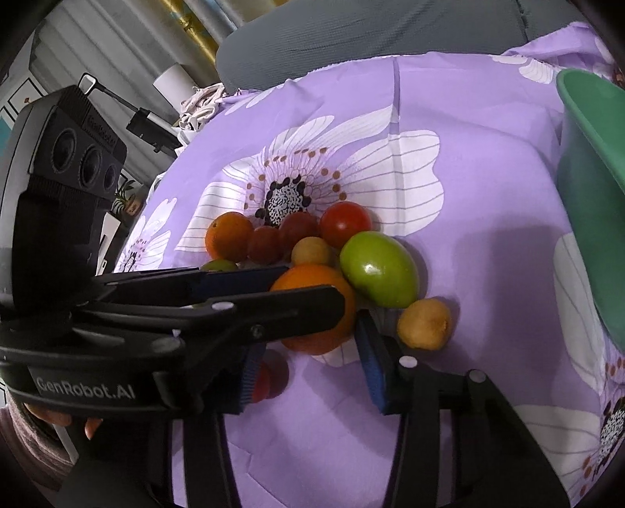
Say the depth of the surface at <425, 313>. 9.3 centimeters
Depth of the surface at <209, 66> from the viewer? 80.7 centimeters
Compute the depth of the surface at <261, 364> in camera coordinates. 12.1 centimeters
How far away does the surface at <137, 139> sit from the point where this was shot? 136.4 centimeters
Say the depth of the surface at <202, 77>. 86.0 centimeters
